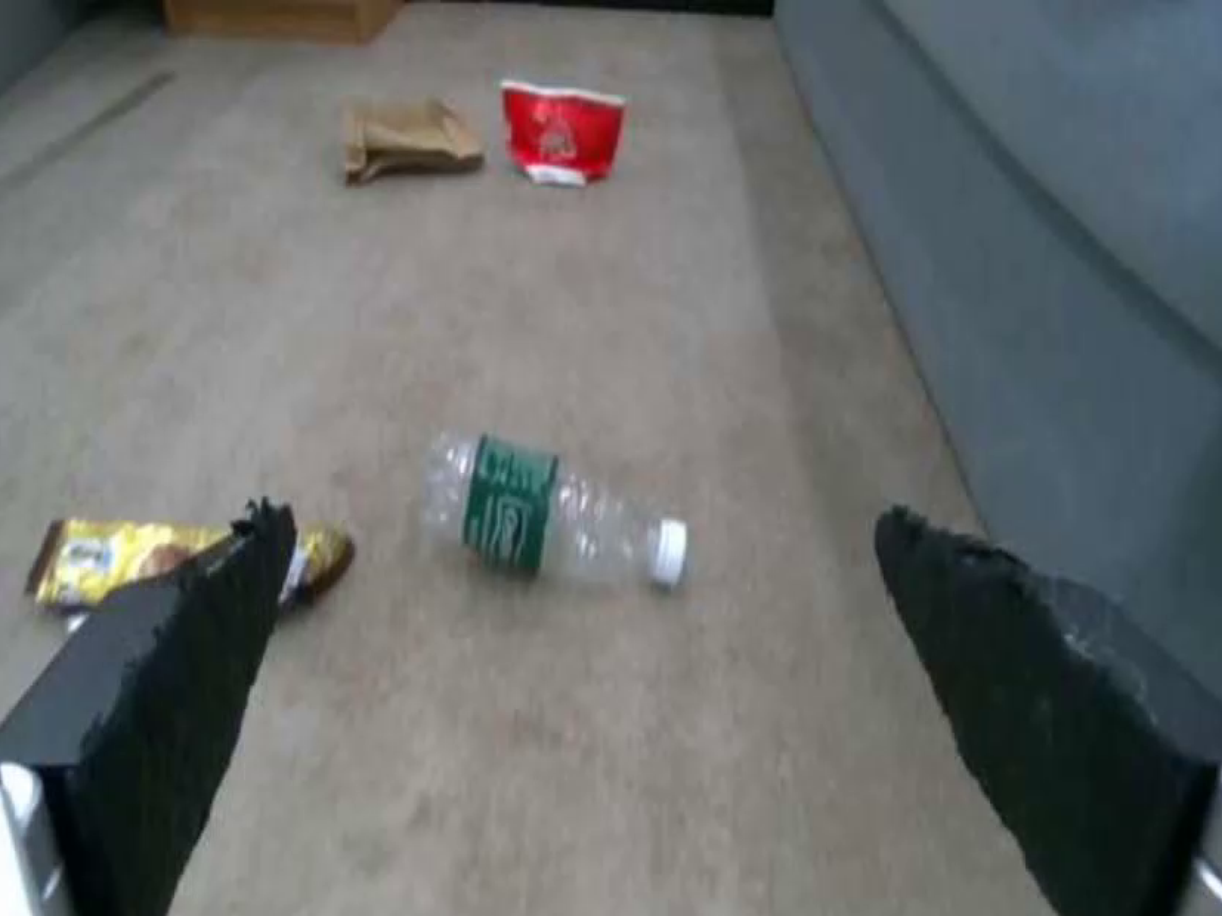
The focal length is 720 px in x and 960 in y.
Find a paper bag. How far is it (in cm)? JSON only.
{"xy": [408, 141], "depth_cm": 93.7}
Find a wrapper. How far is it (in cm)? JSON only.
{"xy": [115, 553], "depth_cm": 48.9}
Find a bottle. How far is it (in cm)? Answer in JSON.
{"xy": [545, 508], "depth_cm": 46.2}
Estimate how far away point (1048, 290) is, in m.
0.448
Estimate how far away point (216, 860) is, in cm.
37.2
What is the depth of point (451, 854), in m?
0.375
